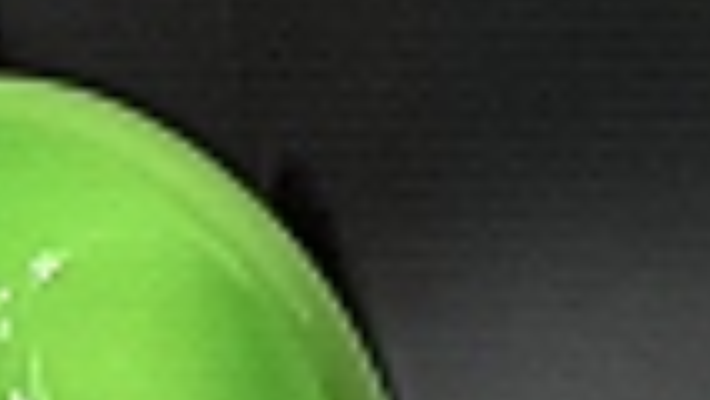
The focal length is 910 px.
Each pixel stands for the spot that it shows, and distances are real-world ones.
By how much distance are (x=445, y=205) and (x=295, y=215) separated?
69 mm

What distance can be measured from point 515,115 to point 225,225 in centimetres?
29.2

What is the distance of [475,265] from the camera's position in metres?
0.41

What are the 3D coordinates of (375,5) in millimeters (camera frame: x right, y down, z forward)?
(9, -95, 438)

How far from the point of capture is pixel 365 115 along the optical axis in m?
0.43

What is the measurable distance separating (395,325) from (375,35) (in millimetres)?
136

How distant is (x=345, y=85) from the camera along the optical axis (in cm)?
43.6

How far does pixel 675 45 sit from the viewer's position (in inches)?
16.07

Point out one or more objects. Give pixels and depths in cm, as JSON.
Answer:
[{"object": "bright green bowl", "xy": [45, 355], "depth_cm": 17.0}]

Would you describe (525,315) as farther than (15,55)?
No

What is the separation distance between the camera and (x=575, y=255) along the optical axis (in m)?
0.41

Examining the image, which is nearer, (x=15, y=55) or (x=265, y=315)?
(x=265, y=315)

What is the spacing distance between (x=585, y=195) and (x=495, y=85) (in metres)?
0.06

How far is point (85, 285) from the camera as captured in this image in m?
0.17

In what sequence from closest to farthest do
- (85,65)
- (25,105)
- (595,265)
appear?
(25,105)
(595,265)
(85,65)

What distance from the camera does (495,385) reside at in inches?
16.03

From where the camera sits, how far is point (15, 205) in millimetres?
157

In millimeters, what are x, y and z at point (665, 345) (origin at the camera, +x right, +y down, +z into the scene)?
(121, 56, 392)
